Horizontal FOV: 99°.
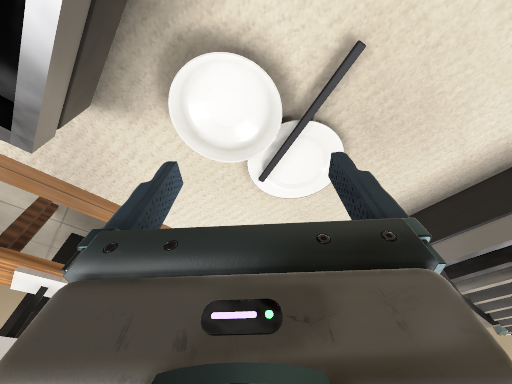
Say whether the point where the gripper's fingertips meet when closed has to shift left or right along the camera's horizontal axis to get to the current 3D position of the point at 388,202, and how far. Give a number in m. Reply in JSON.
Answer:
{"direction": "right", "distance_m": 0.064}

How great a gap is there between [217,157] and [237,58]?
0.494 ft

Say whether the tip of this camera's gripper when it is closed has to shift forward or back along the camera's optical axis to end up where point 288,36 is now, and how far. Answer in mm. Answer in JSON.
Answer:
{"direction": "forward", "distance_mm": 121}

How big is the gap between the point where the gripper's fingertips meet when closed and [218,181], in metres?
0.303

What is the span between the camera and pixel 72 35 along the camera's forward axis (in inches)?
7.65

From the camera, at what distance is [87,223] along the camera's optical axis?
1.815m

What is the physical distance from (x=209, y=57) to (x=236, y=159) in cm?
15.0

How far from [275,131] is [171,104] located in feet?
0.497

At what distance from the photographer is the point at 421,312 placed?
50 mm

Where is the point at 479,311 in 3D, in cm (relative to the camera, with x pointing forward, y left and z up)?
(69.2, -70.9, -37.9)

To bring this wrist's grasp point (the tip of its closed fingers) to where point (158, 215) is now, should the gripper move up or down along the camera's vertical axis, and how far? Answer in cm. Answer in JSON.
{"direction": "down", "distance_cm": 3.1}

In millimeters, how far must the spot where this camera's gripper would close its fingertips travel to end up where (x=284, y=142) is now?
227

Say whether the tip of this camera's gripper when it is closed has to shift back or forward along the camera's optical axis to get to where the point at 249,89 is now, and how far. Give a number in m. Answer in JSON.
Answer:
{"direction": "forward", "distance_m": 0.156}

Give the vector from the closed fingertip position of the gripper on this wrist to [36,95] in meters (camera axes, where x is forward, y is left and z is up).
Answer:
(0.044, 0.206, 0.074)

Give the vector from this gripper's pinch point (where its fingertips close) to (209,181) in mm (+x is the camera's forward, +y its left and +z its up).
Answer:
(293, 96, 4)

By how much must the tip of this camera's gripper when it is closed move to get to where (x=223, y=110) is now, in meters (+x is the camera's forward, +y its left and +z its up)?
(0.181, 0.050, 0.111)

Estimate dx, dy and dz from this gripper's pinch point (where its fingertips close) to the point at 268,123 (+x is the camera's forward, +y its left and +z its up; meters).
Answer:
(0.181, -0.021, 0.091)

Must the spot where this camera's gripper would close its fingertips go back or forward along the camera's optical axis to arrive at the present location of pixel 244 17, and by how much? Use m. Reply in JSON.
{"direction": "forward", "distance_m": 0.107}

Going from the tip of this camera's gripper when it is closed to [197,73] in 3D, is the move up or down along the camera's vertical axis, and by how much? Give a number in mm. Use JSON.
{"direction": "up", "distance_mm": 144}

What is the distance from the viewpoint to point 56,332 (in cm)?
5.1
